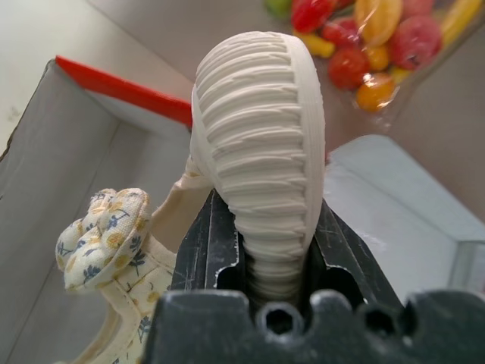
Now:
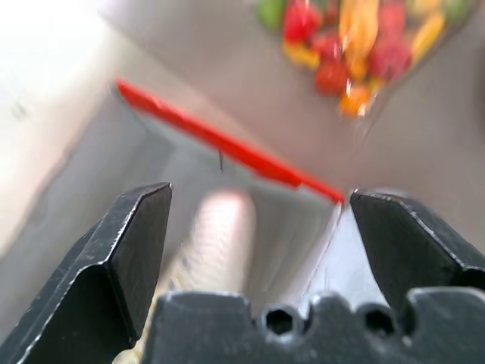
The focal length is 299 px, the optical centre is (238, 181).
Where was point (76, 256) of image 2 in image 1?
on the gripper
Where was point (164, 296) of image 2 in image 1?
on the gripper
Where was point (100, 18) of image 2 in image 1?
[99, 12]
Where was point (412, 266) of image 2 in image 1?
on the gripper
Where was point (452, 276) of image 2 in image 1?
on the gripper
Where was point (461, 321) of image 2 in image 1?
on the gripper
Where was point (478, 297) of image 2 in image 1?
on the gripper
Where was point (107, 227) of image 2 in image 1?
on the gripper
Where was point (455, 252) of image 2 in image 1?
on the gripper
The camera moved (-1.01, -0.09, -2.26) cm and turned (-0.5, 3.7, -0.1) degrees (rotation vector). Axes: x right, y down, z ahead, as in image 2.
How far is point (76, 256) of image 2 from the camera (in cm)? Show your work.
Match in image 1: it moves with the camera, so can't triangulate
Depth ≈ 5.8 cm
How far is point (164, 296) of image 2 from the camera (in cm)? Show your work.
Match in image 1: it moves with the camera, so can't triangulate
Depth ≈ 5.2 cm
